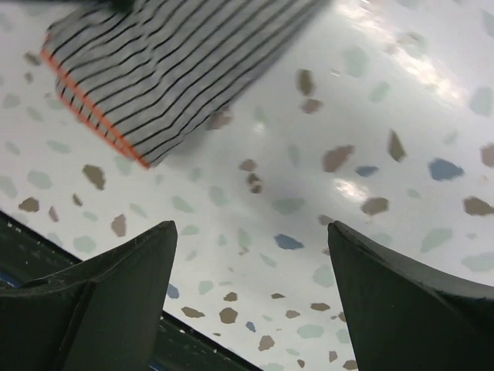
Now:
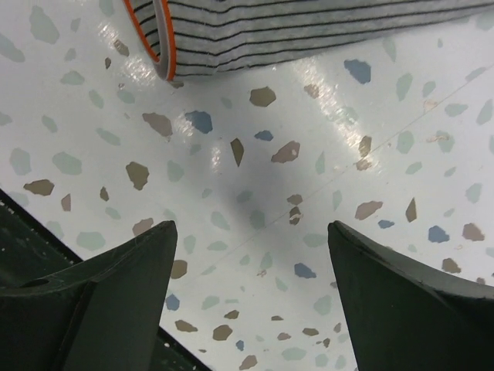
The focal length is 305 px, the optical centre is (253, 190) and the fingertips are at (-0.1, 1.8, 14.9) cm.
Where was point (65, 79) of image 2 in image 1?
[6, 104]
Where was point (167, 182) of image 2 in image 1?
[121, 177]
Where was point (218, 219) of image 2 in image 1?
[180, 203]
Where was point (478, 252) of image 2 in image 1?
out of view
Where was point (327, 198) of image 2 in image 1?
[283, 155]
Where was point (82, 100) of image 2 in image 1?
[25, 118]
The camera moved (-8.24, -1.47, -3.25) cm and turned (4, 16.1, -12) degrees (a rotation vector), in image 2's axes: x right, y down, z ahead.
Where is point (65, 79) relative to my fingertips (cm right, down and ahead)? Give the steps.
In image 1: (6, 104)
Lens distortion: small
Without the rotation = (6, 104) rotated by (-4, -16.1, 12) degrees = (-139, 27)
Parallax in x = -139 − 65 = -204 px
Pixels from centre = -139 − 253 = -392 px
Depth = (focal length × move right − pixels from centre × move ahead) ÷ parallax = (305 × (-8.24) − (-392) × (-3.25)) ÷ (-204) = (-2513.2 − 1274) ÷ (-204) = -3787.2 ÷ (-204) = 18.6 cm
Right of the camera = (x − centre x) × depth ÷ focal length = (65 − 253) × 18.6 ÷ 305 = -11.5 cm
Down from the camera = (y − centre y) × depth ÷ focal length = (79 − 190) × 18.6 ÷ 305 = -6.8 cm
Offset = (right, down, depth) − fingertips = (-11.5, -6.8, 18.6) − (-0.1, 1.8, 14.9) = (-11.4, -8.6, 3.7) cm
Is that point where the fingertips would close? no
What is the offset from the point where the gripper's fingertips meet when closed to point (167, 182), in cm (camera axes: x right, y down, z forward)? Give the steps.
In image 1: (121, 177)
Lens distortion: small
Without the rotation = (121, 177) rotated by (-4, -16.1, 12) degrees = (8, 156)
Parallax in x = 8 − 167 = -159 px
Pixels from centre = 8 − 253 = -245 px
Depth = (focal length × move right − pixels from centre × move ahead) ÷ parallax = (305 × (-8.24) − (-245) × (-3.25)) ÷ (-159) = (-2513.2 − 796.25) ÷ (-159) = -3309.45 ÷ (-159) = 20.8 cm
Right of the camera = (x − centre x) × depth ÷ focal length = (167 − 253) × 20.8 ÷ 305 = -5.9 cm
Down from the camera = (y − centre y) × depth ÷ focal length = (182 − 190) × 20.8 ÷ 305 = -0.5 cm
Offset = (right, down, depth) − fingertips = (-5.9, -0.5, 20.8) − (-0.1, 1.8, 14.9) = (-5.8, -2.3, 5.9) cm
Is that point where the fingertips would close? no
